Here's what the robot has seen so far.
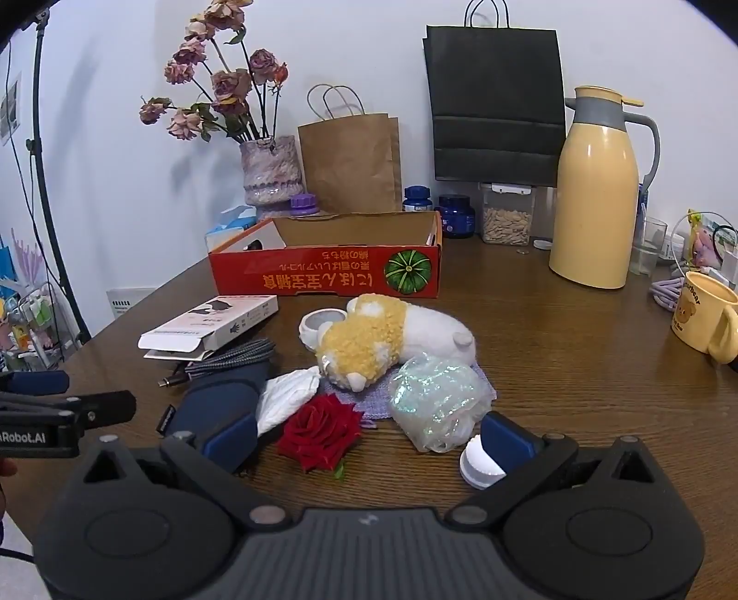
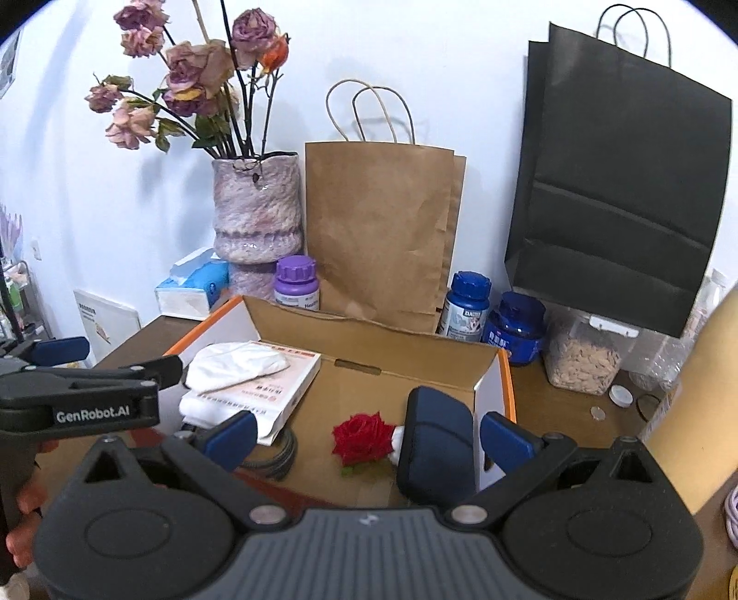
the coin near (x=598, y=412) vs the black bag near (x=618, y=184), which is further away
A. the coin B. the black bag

A. the coin

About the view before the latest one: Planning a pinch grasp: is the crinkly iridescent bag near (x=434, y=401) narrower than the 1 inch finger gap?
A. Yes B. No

B. No

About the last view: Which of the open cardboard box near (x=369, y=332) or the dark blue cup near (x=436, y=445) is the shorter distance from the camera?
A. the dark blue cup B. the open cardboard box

A. the dark blue cup

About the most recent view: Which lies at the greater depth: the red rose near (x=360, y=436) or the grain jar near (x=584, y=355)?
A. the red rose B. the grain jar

B. the grain jar

